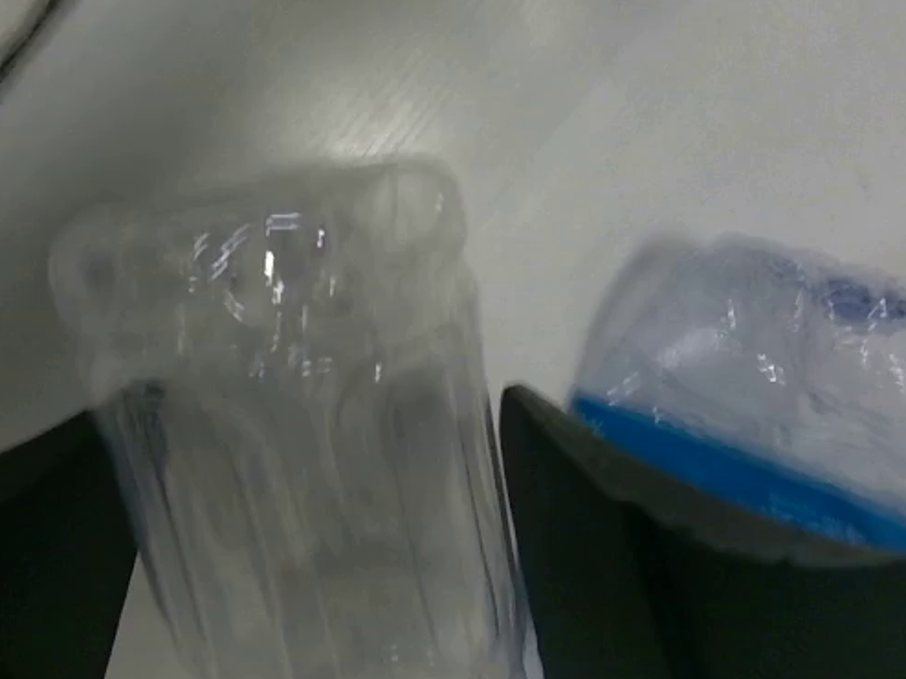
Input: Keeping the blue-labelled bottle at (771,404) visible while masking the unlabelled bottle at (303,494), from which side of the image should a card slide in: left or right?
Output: left
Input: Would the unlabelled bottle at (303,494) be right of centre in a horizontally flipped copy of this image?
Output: yes
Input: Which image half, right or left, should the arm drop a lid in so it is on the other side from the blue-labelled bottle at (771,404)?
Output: left
